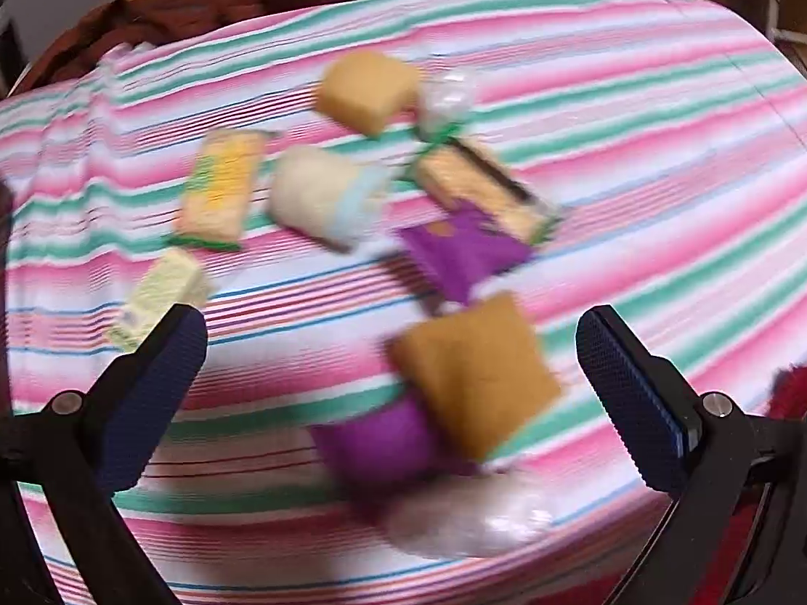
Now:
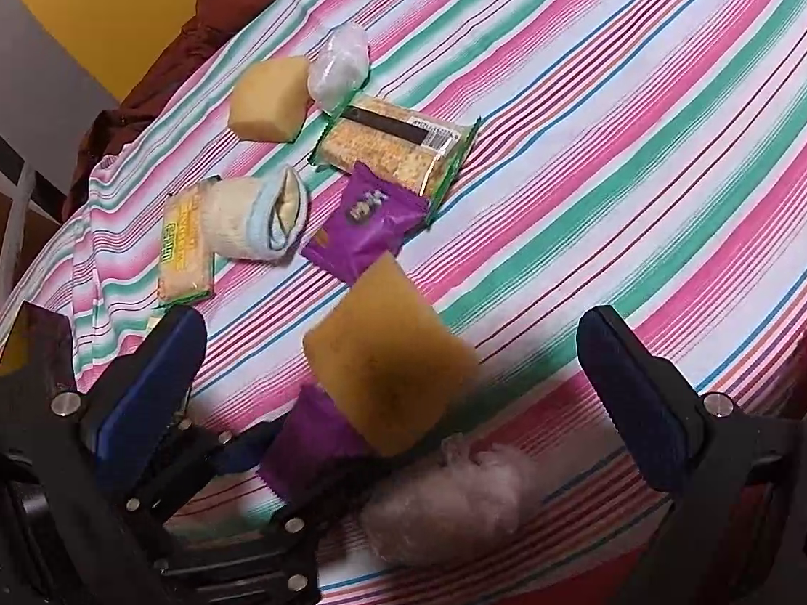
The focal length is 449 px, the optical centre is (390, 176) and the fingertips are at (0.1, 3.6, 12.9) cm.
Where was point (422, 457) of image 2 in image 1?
[477, 467]
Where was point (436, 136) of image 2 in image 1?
[537, 203]
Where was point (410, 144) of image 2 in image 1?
[515, 200]
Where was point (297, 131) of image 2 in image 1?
[381, 131]
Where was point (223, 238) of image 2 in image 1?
[300, 205]
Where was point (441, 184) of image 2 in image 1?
[532, 244]
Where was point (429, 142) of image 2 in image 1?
[530, 206]
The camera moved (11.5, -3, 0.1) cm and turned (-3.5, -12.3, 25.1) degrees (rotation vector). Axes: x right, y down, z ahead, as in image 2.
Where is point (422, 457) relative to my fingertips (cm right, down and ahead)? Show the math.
In image 1: (477, 467)
Lens distortion: too large to triangulate
Depth by eye: about 16.9 cm
Right of the camera: about 1.4 cm
Down from the camera: about 12.3 cm
Offset = (right, down, depth) - fingertips = (1.4, 12.3, 16.9) - (0.1, 3.6, 12.9) = (1.3, 8.7, 4.0) cm
Between the fingers? no
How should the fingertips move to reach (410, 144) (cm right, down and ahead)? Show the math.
In image 1: (515, 200)
Lens distortion: small
Without the rotation = (515, 200) rotated by (3.5, 12.3, -25.1) degrees = (617, 92)
Shift in x = 617 - 410 = 207 px
Pixels from centre = 617 - 390 = 227 px
Depth = (focal length * move right - pixels from centre * move ahead) / shift = (449 * 11.5 - 227 * 0.1) / 207 = (5163.5 - 22.7) / 207 = 5140.8 / 207 = 24.8 cm
Right of the camera = (x - centre x) * depth / focal length = (410 - 390) * 24.8 / 449 = 1.1 cm
Down from the camera = (y - centre y) * depth / focal length = (144 - 176) * 24.8 / 449 = -1.8 cm
Offset = (right, down, depth) - fingertips = (1.1, -1.8, 24.8) - (0.1, 3.6, 12.9) = (1.0, -5.4, 11.9) cm
Between the fingers? no
